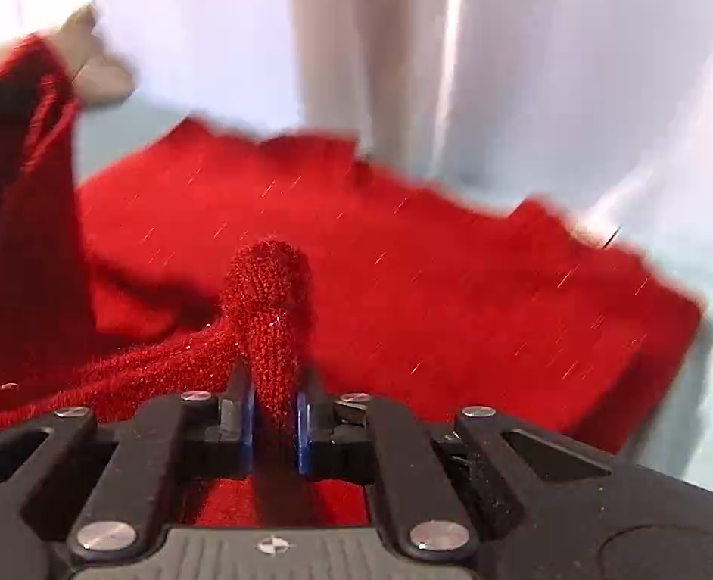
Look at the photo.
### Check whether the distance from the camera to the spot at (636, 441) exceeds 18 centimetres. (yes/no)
yes

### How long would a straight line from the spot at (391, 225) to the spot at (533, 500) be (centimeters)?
31.3 centimetres

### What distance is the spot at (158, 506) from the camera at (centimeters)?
6.3 centimetres

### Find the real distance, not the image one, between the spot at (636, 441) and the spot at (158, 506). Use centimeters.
27.1 centimetres

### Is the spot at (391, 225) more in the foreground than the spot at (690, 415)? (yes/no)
no

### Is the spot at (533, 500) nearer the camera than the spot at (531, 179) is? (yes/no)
yes

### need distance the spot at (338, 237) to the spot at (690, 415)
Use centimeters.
24.2 centimetres

